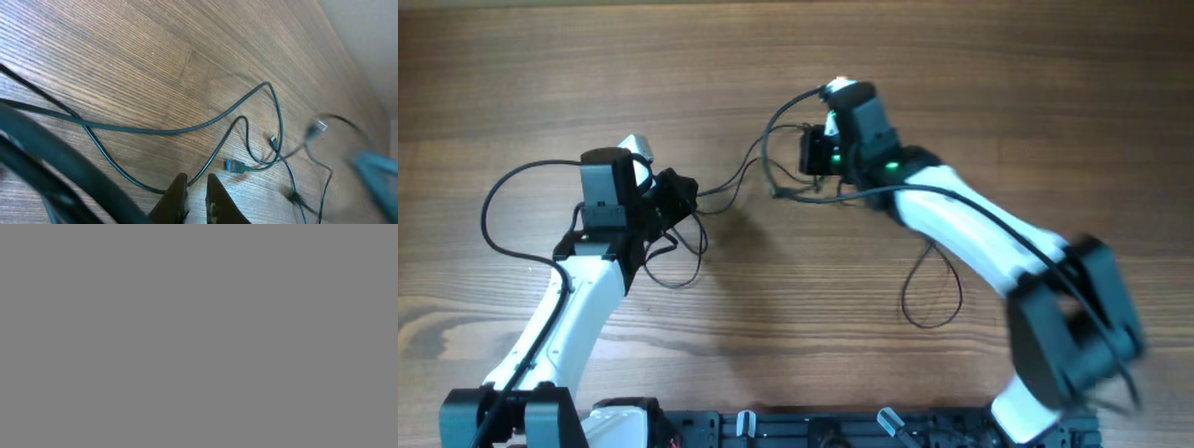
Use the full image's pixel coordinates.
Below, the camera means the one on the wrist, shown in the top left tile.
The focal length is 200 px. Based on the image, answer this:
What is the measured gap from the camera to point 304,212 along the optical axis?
36.0 cm

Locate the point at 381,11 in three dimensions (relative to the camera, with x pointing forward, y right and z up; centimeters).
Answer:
(41.9, 38.1, 21.0)

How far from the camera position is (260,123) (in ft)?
0.953

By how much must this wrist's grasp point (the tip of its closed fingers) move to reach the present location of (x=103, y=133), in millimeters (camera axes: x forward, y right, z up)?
(70, -78, 17)

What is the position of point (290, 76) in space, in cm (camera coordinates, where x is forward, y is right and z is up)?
(34.5, 15.5, 6.2)

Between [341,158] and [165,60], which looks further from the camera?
[341,158]

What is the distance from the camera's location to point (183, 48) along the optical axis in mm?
216

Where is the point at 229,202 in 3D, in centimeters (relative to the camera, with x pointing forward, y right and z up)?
(6.6, 1.0, -3.0)

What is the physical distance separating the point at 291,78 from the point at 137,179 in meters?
0.298

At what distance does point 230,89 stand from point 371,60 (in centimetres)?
53.3

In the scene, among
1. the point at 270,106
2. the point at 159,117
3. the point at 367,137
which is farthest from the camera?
the point at 367,137

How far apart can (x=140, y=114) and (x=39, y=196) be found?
92mm

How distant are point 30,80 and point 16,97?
14mm

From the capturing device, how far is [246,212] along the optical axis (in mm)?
266

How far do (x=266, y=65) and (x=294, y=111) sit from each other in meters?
0.104

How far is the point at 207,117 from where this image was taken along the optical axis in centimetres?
23.1

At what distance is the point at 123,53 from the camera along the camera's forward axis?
0.581 ft

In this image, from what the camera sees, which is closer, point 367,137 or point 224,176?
point 224,176

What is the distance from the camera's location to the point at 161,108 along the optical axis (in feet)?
0.650

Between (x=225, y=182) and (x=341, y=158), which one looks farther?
(x=341, y=158)

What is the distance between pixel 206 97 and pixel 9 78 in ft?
0.550

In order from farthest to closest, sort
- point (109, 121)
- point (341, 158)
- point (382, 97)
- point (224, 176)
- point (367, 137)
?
1. point (382, 97)
2. point (367, 137)
3. point (341, 158)
4. point (224, 176)
5. point (109, 121)

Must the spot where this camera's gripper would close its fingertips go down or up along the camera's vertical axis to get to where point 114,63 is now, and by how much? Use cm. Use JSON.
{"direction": "up", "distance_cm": 7.6}

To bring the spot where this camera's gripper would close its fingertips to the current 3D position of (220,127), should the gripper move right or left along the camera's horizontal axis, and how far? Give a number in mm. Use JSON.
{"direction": "right", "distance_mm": 26}

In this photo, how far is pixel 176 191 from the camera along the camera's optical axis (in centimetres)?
7.3

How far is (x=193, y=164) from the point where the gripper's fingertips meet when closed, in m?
0.125

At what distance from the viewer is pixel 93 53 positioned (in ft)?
0.533
